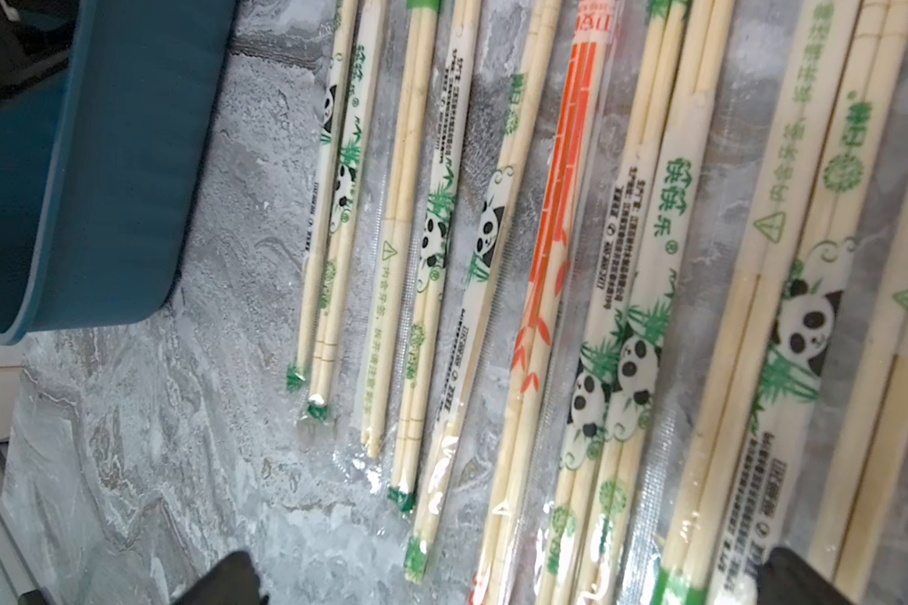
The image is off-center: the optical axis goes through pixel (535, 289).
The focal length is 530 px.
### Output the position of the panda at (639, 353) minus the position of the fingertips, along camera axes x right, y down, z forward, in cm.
[3.2, -3.4, 4.4]

